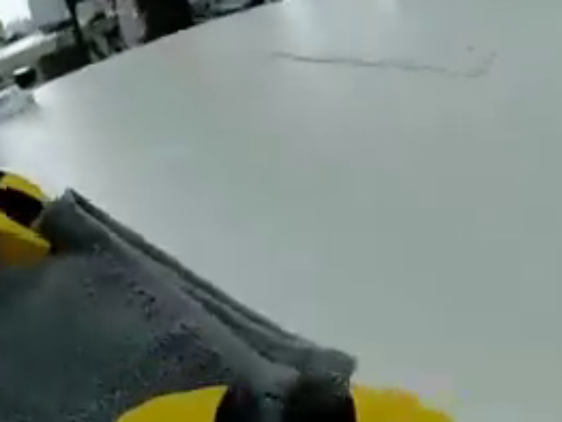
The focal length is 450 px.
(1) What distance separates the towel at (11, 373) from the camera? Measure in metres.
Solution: Maybe 0.140 m.
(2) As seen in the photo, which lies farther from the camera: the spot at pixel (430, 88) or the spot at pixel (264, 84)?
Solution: Farther: the spot at pixel (264, 84)
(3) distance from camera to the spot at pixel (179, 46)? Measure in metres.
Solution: 0.759 m, roughly.
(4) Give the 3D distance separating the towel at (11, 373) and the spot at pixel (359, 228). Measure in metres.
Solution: They're about 0.170 m apart.
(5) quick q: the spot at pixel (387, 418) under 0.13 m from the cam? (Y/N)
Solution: Y.
